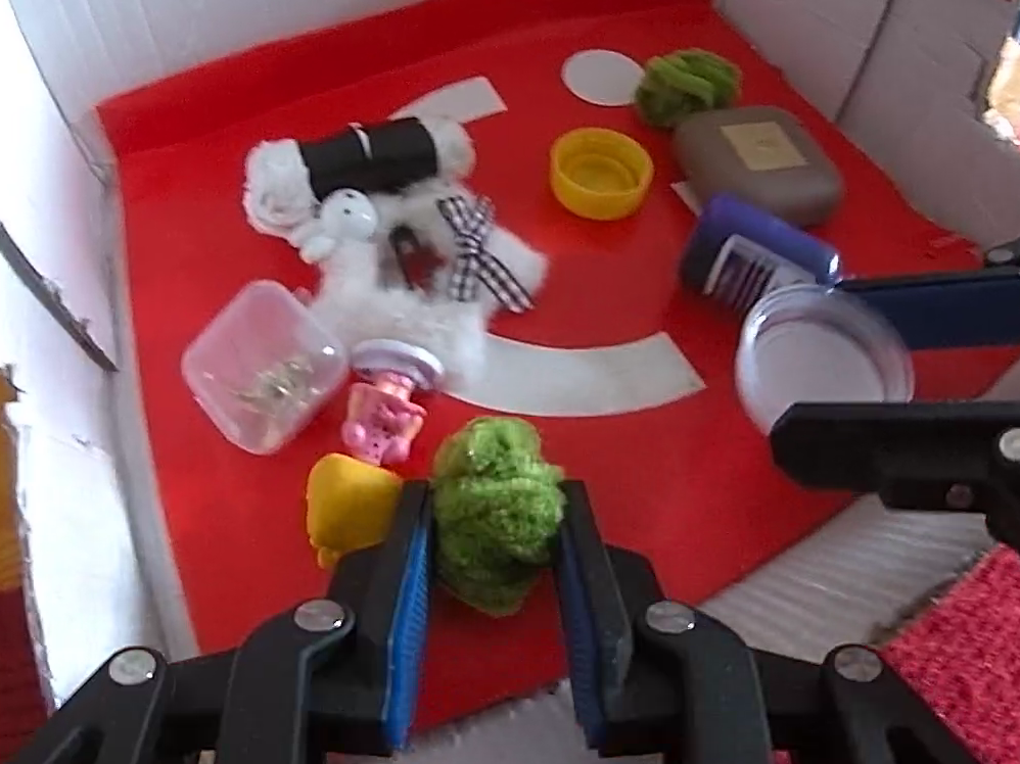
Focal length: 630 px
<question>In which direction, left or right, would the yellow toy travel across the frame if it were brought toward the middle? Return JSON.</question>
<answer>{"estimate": "right"}</answer>
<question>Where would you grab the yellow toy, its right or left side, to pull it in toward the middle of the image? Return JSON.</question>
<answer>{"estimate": "right"}</answer>
